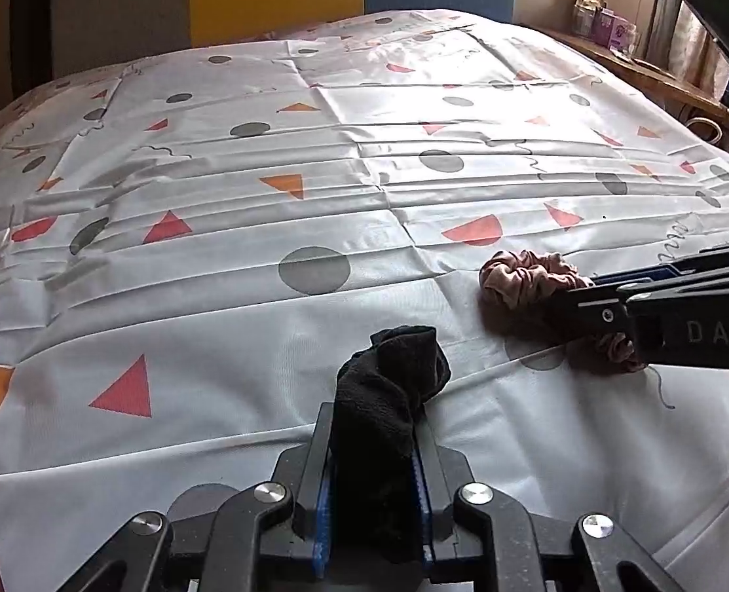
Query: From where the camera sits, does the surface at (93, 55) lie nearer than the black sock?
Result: Nope
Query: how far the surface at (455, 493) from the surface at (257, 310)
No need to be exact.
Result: About 108 millimeters
